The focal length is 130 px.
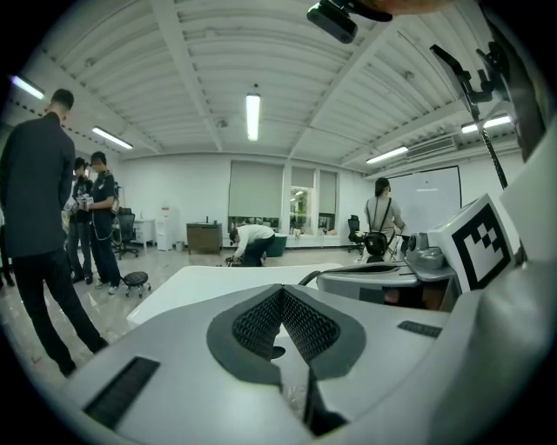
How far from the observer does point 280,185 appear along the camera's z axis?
3.734 metres

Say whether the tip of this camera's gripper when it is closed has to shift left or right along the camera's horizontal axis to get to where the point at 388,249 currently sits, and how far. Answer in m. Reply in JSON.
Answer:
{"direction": "right", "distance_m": 1.209}

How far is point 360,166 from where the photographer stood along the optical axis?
3743 mm

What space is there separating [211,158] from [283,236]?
113.41 inches

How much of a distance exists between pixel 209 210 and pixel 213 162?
135.3 centimetres

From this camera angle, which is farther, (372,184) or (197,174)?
(372,184)

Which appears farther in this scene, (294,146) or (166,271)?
(294,146)

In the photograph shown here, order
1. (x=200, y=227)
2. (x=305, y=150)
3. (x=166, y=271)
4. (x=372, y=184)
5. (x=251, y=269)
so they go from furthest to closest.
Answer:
(x=372, y=184) > (x=305, y=150) > (x=200, y=227) > (x=166, y=271) > (x=251, y=269)

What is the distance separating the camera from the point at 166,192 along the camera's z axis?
117.95 inches

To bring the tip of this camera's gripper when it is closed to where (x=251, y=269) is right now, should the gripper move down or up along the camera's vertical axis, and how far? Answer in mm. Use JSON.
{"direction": "down", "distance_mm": 363}

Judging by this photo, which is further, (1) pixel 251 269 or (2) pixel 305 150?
(2) pixel 305 150

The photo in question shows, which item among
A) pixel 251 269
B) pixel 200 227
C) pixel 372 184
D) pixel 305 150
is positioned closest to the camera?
pixel 251 269

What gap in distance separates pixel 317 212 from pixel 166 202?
4352 millimetres

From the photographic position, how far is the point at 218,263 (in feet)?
8.048

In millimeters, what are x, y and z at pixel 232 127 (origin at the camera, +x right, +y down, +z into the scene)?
(-940, -1983, 2339)

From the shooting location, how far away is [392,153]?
2.129m

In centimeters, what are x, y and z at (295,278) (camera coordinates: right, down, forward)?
(14.9, 48.1, 105.8)

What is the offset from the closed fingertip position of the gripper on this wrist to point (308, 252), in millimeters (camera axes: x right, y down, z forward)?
(832, 791, 3405)

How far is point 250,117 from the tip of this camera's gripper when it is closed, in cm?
232.7

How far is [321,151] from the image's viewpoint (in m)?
3.296

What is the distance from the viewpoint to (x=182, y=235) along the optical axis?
3.183 metres

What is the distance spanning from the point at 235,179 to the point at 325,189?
8.917 feet

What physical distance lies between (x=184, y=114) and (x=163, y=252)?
303.8 centimetres

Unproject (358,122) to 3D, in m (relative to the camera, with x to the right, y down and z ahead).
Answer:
(1.510, -1.866, 1.911)

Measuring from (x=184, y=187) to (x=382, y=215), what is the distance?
4.249 meters

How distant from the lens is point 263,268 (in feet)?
3.729

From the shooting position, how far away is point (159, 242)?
2664 millimetres
